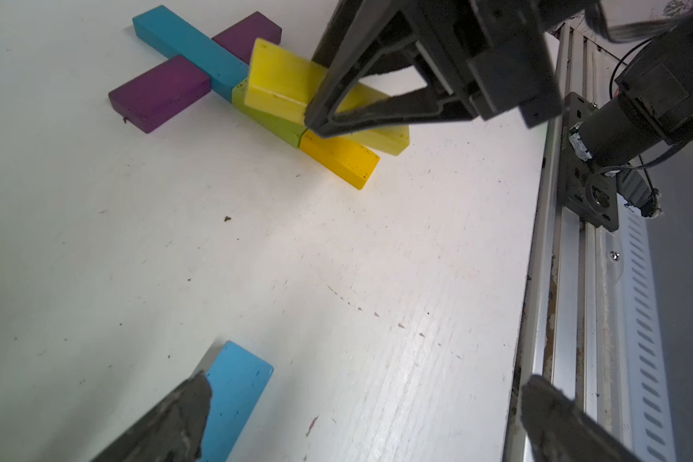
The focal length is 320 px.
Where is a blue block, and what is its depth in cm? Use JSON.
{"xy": [162, 28], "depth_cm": 24.6}
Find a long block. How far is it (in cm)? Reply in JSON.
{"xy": [346, 157], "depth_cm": 24.9}
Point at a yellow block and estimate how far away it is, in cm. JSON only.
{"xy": [285, 77], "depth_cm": 16.8}
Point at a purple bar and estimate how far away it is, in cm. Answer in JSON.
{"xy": [238, 38], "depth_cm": 27.0}
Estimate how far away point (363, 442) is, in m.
0.18
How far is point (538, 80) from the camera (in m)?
0.11
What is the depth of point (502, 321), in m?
0.25
